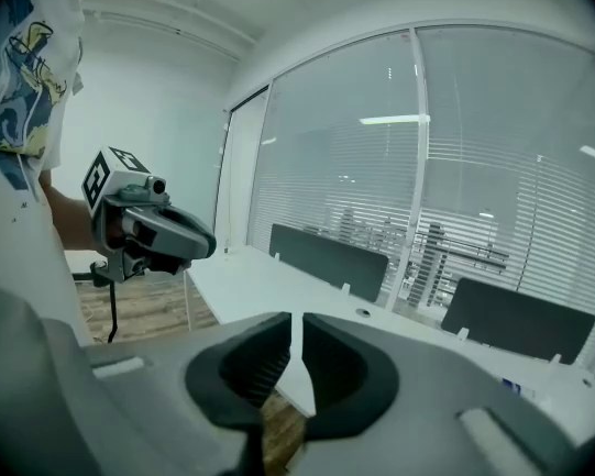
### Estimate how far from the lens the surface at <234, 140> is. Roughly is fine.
177 cm

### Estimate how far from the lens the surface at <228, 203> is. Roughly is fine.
184 cm

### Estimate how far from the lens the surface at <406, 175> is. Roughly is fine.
63 cm

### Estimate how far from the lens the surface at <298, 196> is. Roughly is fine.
106 cm

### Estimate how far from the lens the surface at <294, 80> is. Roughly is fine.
104 cm

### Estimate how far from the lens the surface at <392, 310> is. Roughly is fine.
66 cm

